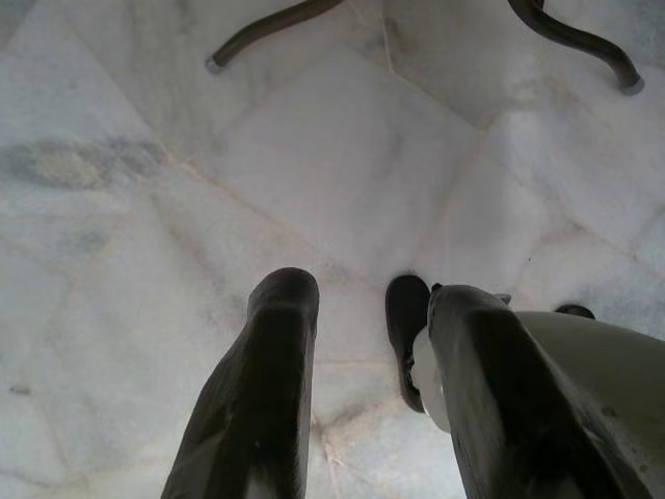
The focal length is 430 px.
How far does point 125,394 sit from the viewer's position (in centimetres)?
65.7

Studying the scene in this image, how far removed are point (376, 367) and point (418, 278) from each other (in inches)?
5.84

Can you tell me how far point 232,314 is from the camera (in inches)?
25.65

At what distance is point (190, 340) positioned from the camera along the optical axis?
654 millimetres

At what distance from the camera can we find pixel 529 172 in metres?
0.645

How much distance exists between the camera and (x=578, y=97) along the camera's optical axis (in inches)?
25.52

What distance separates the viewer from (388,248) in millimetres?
644

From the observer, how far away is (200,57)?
66.6cm

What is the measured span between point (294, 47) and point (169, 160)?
26.5 centimetres

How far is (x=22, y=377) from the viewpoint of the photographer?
2.181ft

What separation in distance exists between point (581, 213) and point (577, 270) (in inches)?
3.45

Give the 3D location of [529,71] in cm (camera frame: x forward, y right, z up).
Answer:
(65.2, 30.1, 28.0)

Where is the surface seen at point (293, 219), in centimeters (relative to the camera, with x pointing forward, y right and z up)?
(65.1, -6.5, 4.8)

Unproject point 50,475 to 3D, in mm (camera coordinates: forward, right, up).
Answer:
(660, -447, -351)

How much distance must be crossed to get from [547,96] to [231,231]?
532 millimetres

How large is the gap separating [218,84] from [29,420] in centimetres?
60.7

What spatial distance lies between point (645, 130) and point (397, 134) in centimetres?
38.1

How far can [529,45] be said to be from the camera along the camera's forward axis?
65.3cm
